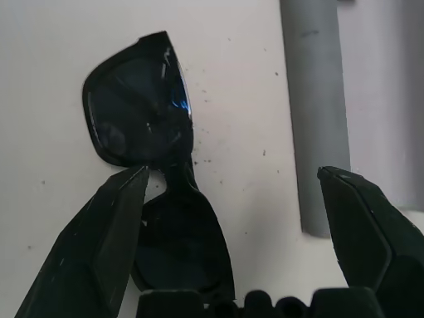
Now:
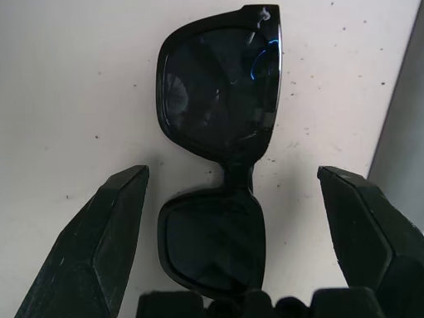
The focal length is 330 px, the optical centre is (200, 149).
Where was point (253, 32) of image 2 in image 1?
[153, 57]
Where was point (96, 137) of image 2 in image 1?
[45, 182]
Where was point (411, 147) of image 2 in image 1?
[315, 115]
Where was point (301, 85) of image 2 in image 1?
[210, 91]
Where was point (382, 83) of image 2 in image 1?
[276, 73]
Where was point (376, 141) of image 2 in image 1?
[289, 121]
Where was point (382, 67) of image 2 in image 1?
[270, 61]
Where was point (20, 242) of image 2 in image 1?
out of view
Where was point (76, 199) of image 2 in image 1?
[40, 246]
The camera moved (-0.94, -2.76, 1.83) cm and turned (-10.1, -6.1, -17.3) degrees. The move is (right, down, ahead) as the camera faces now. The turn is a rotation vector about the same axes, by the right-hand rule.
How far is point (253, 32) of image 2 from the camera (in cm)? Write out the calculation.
In image 1: (153, 57)
Lens distortion: small
Corrected for the turn = (153, 57) rotated by (10.1, 6.1, 17.3) degrees = (226, -14)
Parallax in y = -14 - 32 = -46 px
Pixels from centre = -14 - 149 = -163 px
Depth = (focal length * move down - pixels from centre * move ahead) / parallax = (330 * (-2.76) - (-163) * 1.83) / (-46) = (-910.8 - (-298.29)) / (-46) = -612.51 / (-46) = 13.3 cm
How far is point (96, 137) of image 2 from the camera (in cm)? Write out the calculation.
In image 1: (45, 182)
Lens distortion: small
Corrected for the turn = (45, 182) rotated by (10.1, 6.1, 17.3) degrees = (90, 83)
Parallax in y = 83 - 137 = -54 px
Pixels from centre = 83 - 149 = -66 px
Depth = (focal length * move down - pixels from centre * move ahead) / parallax = (330 * (-2.76) - (-66) * 1.83) / (-54) = (-910.8 - (-120.78)) / (-54) = -790.02 / (-54) = 14.6 cm
